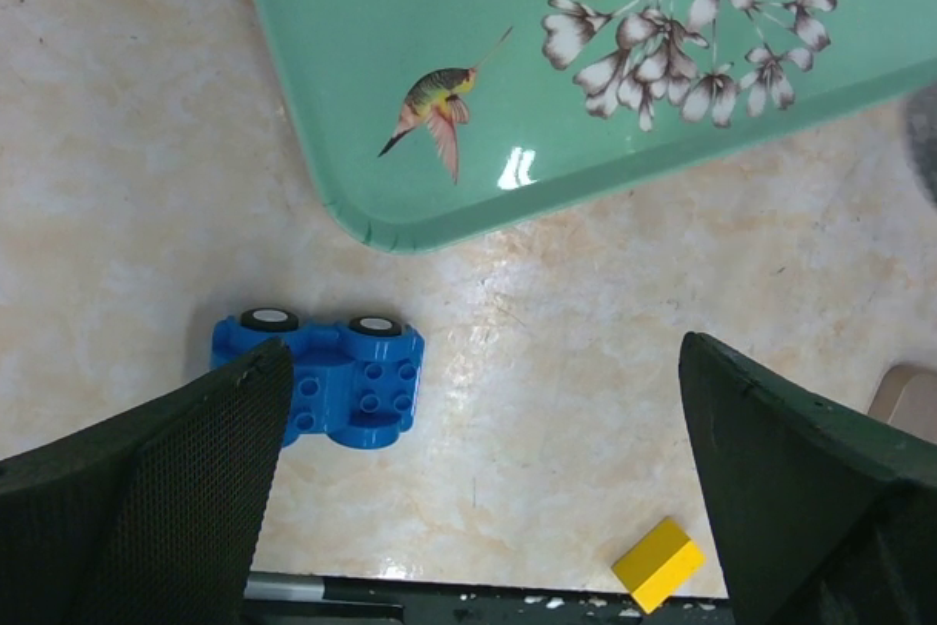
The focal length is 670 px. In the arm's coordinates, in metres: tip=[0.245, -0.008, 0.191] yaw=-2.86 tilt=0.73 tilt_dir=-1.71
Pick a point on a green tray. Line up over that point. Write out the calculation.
Green tray: at (400, 14)
Going straight down, the gripper lands at: (362, 237)
Offset right in the image ≈ 0.022 m
Offset up in the image ≈ 0.097 m
Image right, in the arm's axes = (cos(yaw), sin(yaw)) = (cos(-2.86), sin(-2.86)) = (-0.961, -0.278)
Image up, in the arm's axes = (-sin(yaw), cos(yaw)) = (0.278, -0.961)
Move = offset right × image right + offset up × image up = 0.022 × (-0.961, -0.278) + 0.097 × (0.278, -0.961) = (0.006, -0.099) m
New position = tip + move = (0.245, -0.008) + (0.006, -0.099) = (0.251, -0.107) m
Length of the move = √(0.006² + (-0.099)²) = 0.099 m
Lined up to begin with (within 0.02 m)? 0.099 ≥ 0.02, so no
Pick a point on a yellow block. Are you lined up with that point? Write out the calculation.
Yellow block: at (663, 558)
Going straight down, the gripper lands at: (362, 237)
Offset right in the image ≈ 0.179 m
Offset up in the image ≈ -0.212 m
Image right, in the arm's axes = (cos(yaw), sin(yaw)) = (cos(-2.86), sin(-2.86)) = (-0.961, -0.278)
Image up, in the arm's axes = (-sin(yaw), cos(yaw)) = (0.278, -0.961)
Move = offset right × image right + offset up × image up = 0.179 × (-0.961, -0.278) + (-0.212) × (0.278, -0.961) = (-0.231, 0.154) m
New position = tip + move = (0.245, -0.008) + (-0.231, 0.154) = (0.014, 0.146) m
Length of the move = √((-0.231)² + 0.154²) = 0.278 m
Lined up (within 0.02 m)? 0.278 ≥ 0.02, so no
